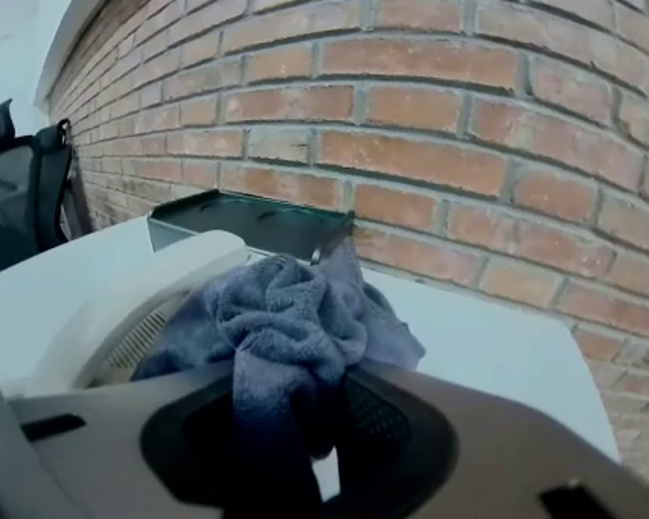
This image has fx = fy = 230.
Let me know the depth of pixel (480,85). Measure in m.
Roughly 0.185 metres
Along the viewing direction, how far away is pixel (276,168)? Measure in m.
Roughly 0.327 metres
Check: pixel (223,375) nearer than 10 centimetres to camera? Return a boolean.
True
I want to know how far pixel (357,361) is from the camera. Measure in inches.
Roughly 3.8 inches
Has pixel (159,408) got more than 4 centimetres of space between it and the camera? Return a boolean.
True
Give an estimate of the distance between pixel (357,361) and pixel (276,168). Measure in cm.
Roughly 30.7 centimetres
